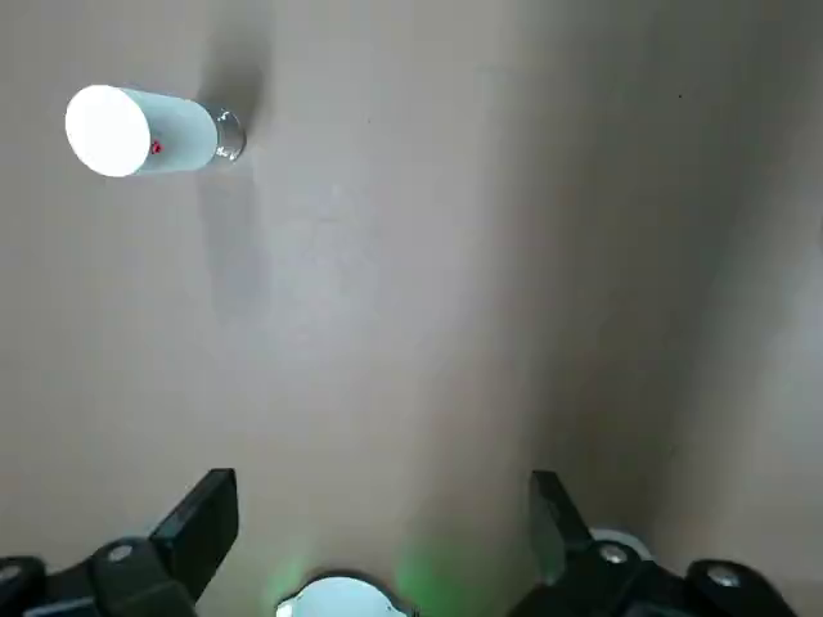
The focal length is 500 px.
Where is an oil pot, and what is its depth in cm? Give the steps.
Position in the image: (144, 129)
Endpoints: (154, 94), (154, 172)
Size in the image = 172 - 94 = 78 px
Physical size ≈ 5.7 cm
Distance = focal length × physical size / size in the image = 500 × 5.7 / 78 = 36.5 cm
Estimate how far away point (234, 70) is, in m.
0.482
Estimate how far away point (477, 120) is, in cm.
48.9
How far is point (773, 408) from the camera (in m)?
0.575
